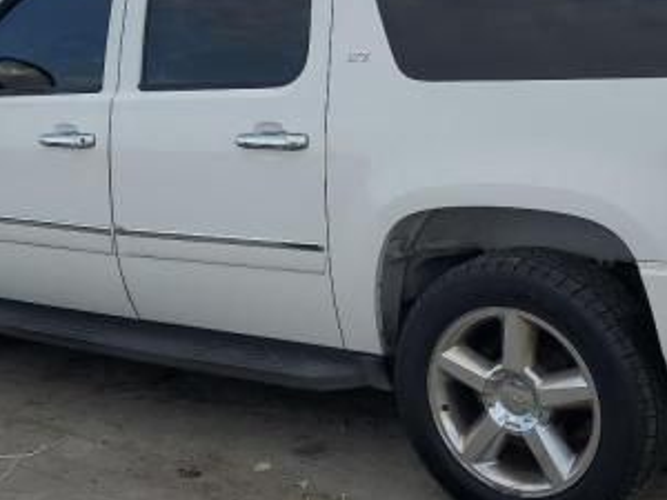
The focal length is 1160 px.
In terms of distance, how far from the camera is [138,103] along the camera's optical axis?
415cm

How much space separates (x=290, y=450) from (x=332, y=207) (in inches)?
44.1

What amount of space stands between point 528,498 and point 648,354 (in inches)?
22.8

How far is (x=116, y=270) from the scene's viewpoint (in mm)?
4345

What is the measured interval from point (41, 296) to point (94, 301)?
31 cm

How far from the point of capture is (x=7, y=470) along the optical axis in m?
4.27

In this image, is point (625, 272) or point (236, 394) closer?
point (625, 272)

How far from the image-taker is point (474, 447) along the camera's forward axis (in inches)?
139

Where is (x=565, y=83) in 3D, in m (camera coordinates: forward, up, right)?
(3.17, 0.46, 0.65)

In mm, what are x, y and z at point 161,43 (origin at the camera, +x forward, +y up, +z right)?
(4182, 741, -614)

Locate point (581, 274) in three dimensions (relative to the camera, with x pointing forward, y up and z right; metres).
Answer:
(3.26, -0.07, 0.71)

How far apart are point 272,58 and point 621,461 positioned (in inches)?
67.0

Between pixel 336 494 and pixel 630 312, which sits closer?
pixel 630 312

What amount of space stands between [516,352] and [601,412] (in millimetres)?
314

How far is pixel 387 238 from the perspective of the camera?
3.57m

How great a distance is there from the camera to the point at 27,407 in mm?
4937

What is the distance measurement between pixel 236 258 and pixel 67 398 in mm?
1483

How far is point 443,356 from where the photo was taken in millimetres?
3511

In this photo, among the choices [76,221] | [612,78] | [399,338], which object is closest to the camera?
[612,78]

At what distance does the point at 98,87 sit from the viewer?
433cm

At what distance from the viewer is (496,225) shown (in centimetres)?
347

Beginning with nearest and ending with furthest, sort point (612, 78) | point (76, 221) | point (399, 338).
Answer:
1. point (612, 78)
2. point (399, 338)
3. point (76, 221)

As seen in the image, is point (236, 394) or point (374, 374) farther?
point (236, 394)
